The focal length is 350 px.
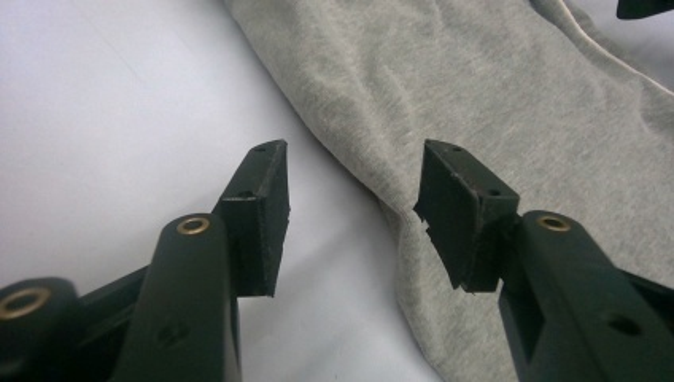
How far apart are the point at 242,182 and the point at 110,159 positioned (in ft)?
0.283

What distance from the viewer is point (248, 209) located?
77 millimetres

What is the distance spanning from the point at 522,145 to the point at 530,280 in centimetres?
14.5

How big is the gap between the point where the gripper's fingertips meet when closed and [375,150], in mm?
35

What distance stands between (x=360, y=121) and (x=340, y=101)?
1.2cm

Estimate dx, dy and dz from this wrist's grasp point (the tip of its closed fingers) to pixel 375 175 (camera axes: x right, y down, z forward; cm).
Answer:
(1.0, -0.1, 2.8)

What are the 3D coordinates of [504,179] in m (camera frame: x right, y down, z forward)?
(0.087, -0.006, 0.178)

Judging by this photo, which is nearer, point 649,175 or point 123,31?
point 123,31

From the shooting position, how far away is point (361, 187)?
0.158 metres

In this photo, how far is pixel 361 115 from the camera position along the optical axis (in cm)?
14.8

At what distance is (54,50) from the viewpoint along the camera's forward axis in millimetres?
153

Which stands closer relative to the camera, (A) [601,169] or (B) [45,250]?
(B) [45,250]

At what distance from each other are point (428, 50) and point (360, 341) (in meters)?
0.169

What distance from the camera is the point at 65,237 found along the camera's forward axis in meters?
0.121

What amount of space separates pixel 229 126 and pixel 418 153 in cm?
9.0

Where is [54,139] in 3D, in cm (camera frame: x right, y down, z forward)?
(-11.2, -2.1, 13.6)

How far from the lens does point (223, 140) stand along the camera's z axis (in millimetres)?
152

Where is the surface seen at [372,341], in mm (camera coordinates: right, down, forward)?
(13, 56, 129)

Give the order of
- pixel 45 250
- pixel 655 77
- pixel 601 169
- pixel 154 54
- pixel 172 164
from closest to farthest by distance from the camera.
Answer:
pixel 45 250 < pixel 172 164 < pixel 154 54 < pixel 601 169 < pixel 655 77

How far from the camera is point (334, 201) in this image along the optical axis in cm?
15.1

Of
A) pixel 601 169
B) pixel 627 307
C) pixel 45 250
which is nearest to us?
pixel 627 307

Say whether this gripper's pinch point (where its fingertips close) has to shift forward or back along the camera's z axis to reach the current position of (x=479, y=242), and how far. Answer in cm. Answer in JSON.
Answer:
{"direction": "back", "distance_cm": 2.7}

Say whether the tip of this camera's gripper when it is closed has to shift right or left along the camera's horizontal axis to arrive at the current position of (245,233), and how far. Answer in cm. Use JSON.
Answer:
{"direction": "left", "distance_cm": 2.6}

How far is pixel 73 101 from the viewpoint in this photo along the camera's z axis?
144 millimetres

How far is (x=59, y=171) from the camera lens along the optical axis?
13.1 cm

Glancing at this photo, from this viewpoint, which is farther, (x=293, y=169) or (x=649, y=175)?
(x=649, y=175)

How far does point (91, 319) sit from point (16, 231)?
0.088 metres
